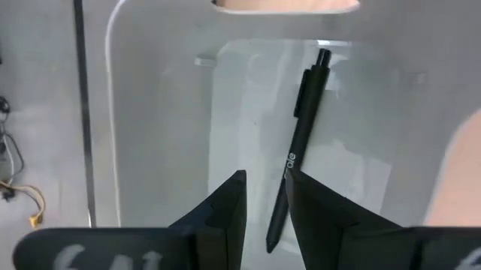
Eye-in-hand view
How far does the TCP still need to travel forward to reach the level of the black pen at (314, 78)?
53 millimeters ahead.
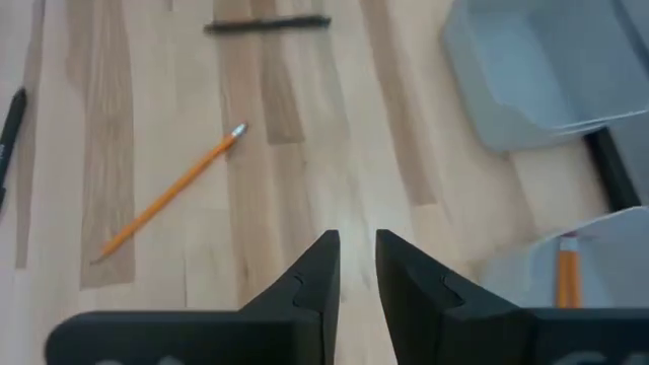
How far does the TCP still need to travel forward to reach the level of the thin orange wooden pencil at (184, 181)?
201 millimeters ahead.
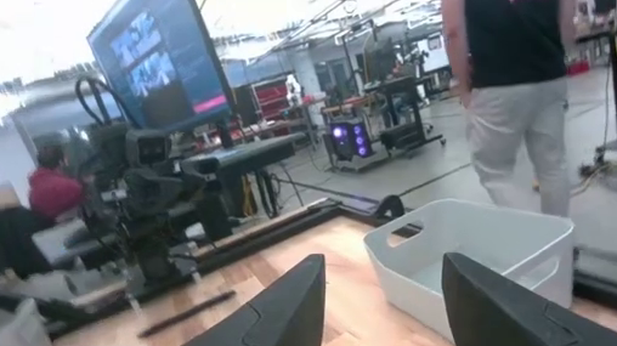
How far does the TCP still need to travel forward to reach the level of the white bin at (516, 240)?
286 millimeters ahead.
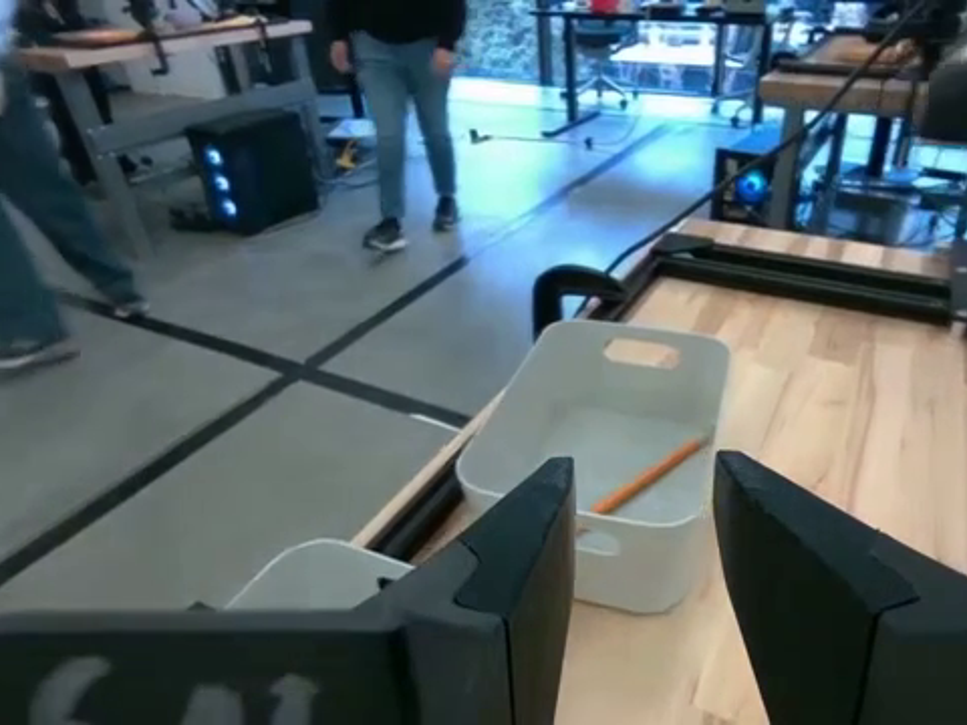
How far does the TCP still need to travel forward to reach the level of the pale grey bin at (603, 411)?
392 millimeters ahead.
